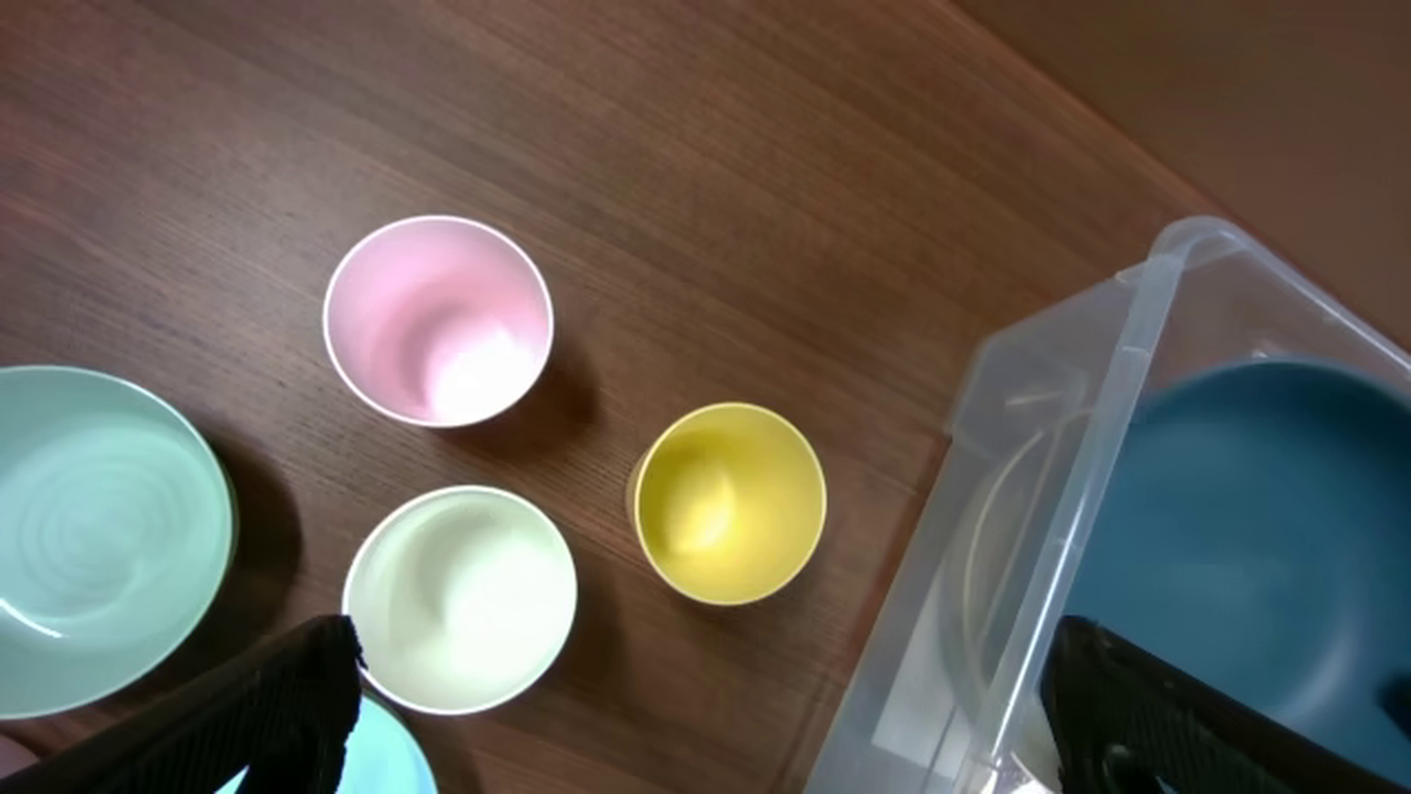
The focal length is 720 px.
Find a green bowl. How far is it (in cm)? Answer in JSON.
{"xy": [115, 488], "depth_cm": 29.0}
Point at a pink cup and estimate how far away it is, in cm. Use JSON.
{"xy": [437, 309], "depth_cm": 32.7}
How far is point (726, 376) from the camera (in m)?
0.37
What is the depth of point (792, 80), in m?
0.40
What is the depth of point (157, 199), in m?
0.31
